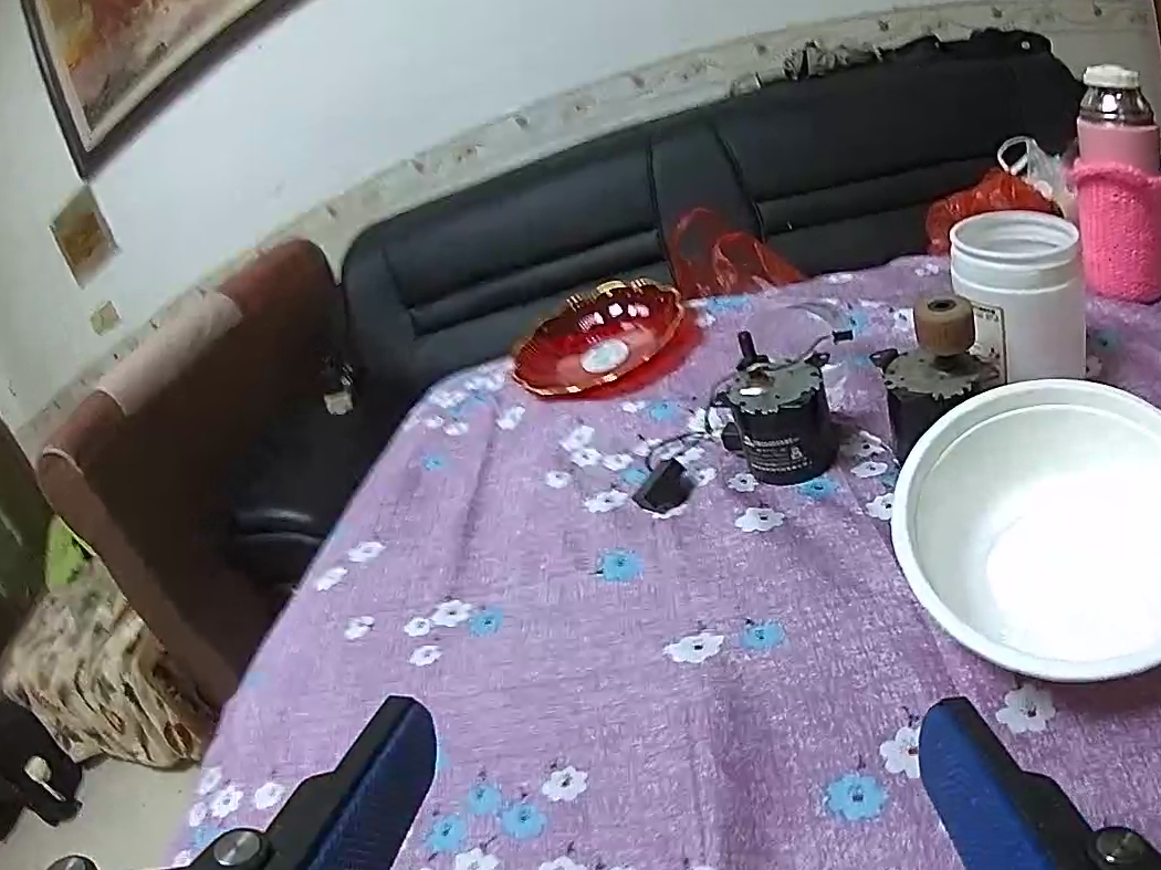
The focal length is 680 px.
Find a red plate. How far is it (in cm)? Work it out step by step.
Position in the image: (609, 331)
Opposite edges: (513, 377), (682, 300)
Span in pixels = √((682 − 513)² + (377 − 300)²) = 186 px
Real span ≈ 16.6 cm
Depth = focal length × real span ÷ span in pixels = 680 × 16.6 ÷ 186 = 60.7 cm
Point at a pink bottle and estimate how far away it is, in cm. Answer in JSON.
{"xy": [1125, 231], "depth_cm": 39.7}
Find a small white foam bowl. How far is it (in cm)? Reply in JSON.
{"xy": [1064, 525], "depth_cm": 27.9}
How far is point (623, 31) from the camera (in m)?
1.28
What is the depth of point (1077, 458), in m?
0.28
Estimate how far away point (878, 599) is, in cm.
30.9
